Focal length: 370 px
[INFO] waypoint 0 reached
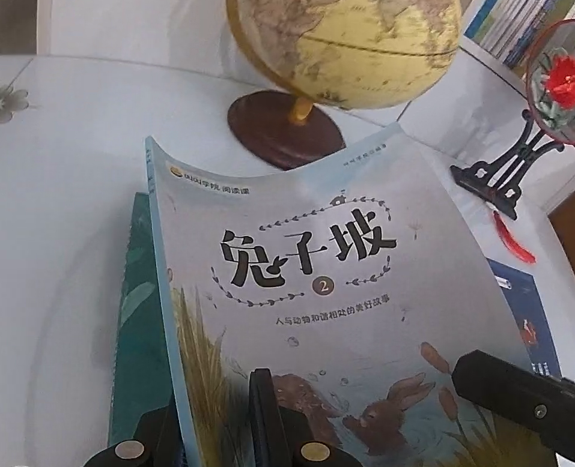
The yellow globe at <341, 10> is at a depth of 22.0 centimetres.
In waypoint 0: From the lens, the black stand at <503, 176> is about 52.6 centimetres away.
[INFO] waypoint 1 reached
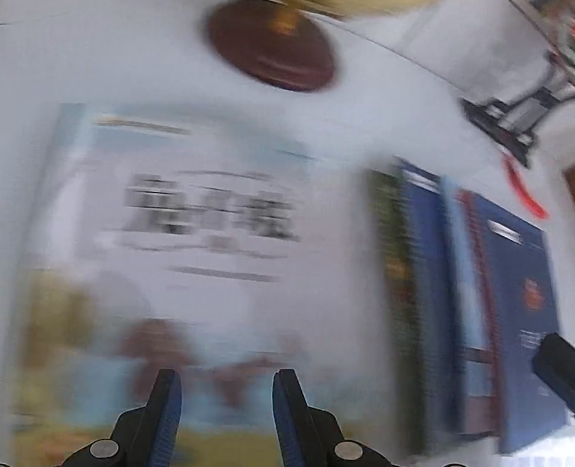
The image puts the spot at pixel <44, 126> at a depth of 19.8 centimetres.
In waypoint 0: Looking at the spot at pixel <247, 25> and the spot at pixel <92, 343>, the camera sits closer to the spot at pixel <92, 343>.
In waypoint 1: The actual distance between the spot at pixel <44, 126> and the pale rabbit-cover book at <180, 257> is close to 13.7 centimetres.
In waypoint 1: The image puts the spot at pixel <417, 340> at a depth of 24.1 centimetres.
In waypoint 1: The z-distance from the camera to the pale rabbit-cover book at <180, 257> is 17.6 centimetres.
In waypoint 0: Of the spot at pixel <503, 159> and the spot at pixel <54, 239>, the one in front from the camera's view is the spot at pixel <54, 239>.
